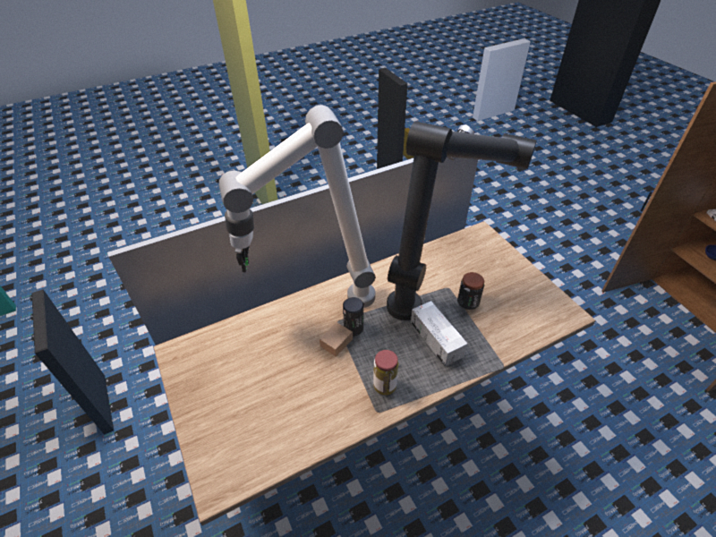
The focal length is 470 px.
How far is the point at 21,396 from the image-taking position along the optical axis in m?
2.257

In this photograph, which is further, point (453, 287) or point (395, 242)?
point (395, 242)

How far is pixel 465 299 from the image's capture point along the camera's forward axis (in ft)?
5.164

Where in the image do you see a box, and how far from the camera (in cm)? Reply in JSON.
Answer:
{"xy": [336, 339], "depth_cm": 147.8}

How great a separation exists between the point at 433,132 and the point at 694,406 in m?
1.925

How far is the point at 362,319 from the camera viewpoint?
1494 mm

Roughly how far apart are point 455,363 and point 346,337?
34.3cm

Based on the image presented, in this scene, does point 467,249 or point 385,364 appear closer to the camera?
point 385,364

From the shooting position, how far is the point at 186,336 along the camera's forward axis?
1.543 m

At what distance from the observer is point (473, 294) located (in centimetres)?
154.9

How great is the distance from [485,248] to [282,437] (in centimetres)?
102.6

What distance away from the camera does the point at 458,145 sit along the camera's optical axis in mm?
1281

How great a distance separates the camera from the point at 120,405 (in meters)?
2.215

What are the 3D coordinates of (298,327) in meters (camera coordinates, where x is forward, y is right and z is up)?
(1.566, -0.196, -0.193)

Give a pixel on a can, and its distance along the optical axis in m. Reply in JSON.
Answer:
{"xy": [353, 315], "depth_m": 1.459}

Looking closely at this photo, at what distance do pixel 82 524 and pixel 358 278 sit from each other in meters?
1.487

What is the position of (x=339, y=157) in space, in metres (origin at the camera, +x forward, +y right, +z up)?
(1.207, -0.047, 0.281)

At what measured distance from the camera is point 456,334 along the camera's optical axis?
1450 millimetres

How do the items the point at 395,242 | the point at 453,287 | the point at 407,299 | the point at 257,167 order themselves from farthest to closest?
the point at 395,242, the point at 453,287, the point at 407,299, the point at 257,167

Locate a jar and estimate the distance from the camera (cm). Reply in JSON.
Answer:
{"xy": [471, 291], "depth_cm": 154.0}
